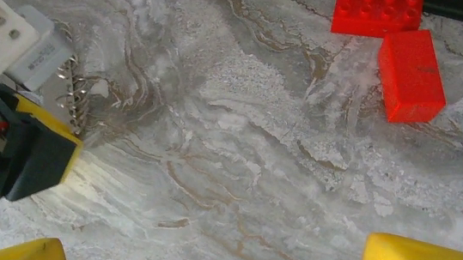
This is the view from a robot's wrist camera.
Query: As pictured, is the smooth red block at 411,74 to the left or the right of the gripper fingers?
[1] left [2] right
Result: 2
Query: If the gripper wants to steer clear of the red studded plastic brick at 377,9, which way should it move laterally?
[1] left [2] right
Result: 1
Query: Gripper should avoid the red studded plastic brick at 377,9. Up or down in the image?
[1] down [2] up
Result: 1
